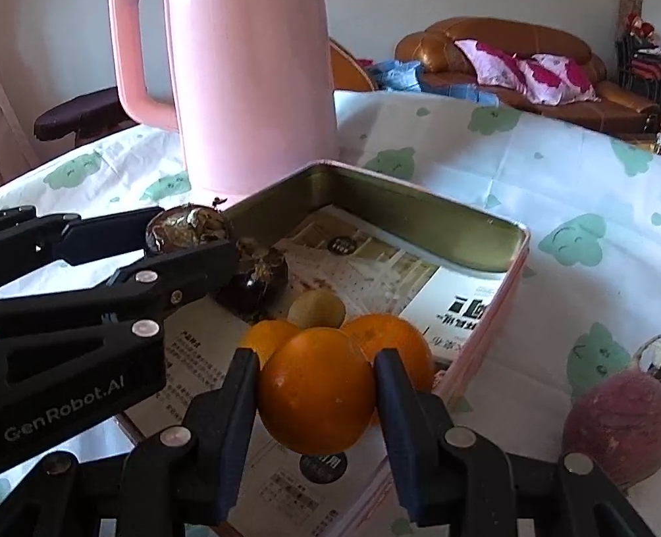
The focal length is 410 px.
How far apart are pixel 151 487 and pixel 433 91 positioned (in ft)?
4.938

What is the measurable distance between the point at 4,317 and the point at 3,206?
332mm

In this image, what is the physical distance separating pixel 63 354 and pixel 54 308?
18mm

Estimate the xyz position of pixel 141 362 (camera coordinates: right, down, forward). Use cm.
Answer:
(-4.4, 2.3, 8.6)

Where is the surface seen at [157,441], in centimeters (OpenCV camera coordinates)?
(-3.6, 3.7, 7.4)

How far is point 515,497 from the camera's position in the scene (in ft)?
0.193

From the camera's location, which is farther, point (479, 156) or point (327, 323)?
point (479, 156)

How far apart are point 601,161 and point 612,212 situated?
47 mm

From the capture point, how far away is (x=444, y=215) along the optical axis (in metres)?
0.233

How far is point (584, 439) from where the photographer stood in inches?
4.63

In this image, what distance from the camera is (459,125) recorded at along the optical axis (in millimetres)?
338

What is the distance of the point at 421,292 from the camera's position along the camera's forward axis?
228mm

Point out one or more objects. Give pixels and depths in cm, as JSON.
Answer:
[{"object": "small yellow-green fruit", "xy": [317, 307], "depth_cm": 18.7}, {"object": "tall pink kettle", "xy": [242, 60], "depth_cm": 25.6}, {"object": "orange", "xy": [315, 398], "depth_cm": 10.4}, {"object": "reddish fruit", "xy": [622, 422], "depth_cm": 10.8}, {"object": "pink-rimmed metal tin", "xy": [448, 224], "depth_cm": 23.4}]

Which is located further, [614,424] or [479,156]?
[479,156]

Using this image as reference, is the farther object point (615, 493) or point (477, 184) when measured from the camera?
point (477, 184)

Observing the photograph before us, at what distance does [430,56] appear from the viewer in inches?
84.36

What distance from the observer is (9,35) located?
1.409m

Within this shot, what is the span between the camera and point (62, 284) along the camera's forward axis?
0.248 m
